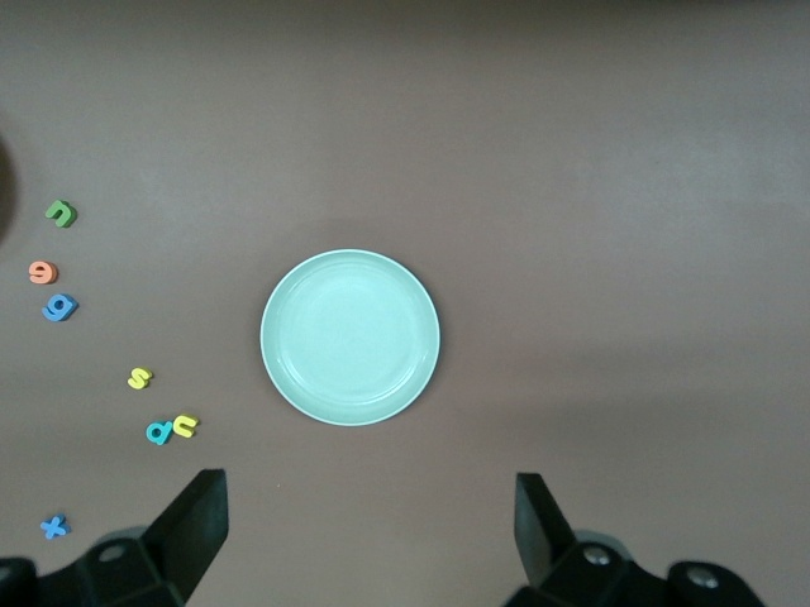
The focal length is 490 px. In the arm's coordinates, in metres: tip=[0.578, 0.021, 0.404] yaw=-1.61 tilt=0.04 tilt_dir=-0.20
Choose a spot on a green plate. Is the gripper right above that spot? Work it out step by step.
Green plate: at (351, 335)
Spot straight below the gripper: (393, 331)
Gap right in the image: about -0.048 m
Gap up in the image: about -0.004 m
Image right, in the arm's axes = (cos(yaw), sin(yaw)) = (cos(-1.61), sin(-1.61)) = (-0.039, -0.999)
Image up, in the arm's axes = (-sin(yaw), cos(yaw)) = (0.999, -0.039)
Move = gap right * image right + gap up * image up = -0.048 * (-0.039, -0.999) + (-0.004) * (0.999, -0.039) = (-0.002, 0.048) m
Goal = tip + move = (0.578, 0.021) + (-0.002, 0.048) = (0.576, 0.069) m
Length of the move = sqrt((-0.002)^2 + 0.048^2) = 0.048 m
Lined up (within 0.02 m)? 0.048 >= 0.02, so no
